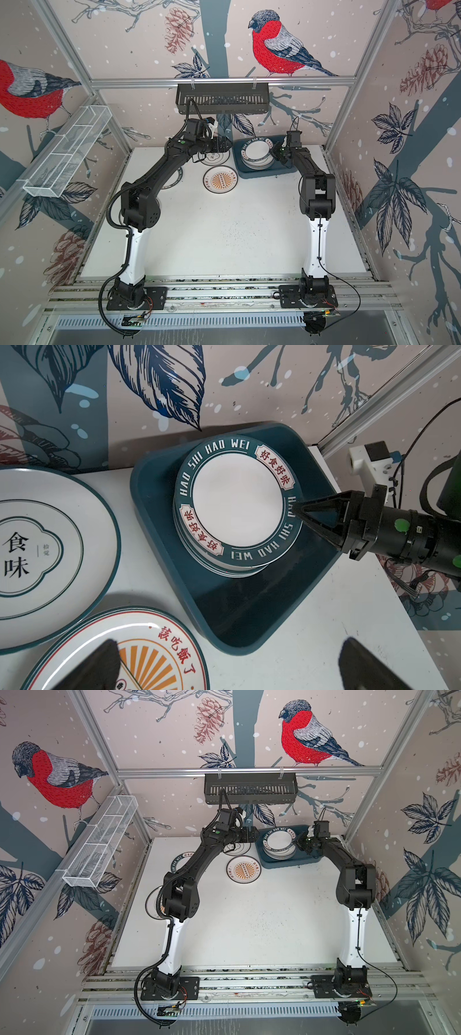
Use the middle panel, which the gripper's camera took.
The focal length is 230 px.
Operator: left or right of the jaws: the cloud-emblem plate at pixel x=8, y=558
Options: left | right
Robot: left
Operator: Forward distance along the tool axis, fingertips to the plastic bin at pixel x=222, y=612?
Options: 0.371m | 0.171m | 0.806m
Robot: 0.171m
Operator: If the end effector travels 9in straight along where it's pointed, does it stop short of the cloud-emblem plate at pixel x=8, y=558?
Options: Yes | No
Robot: No
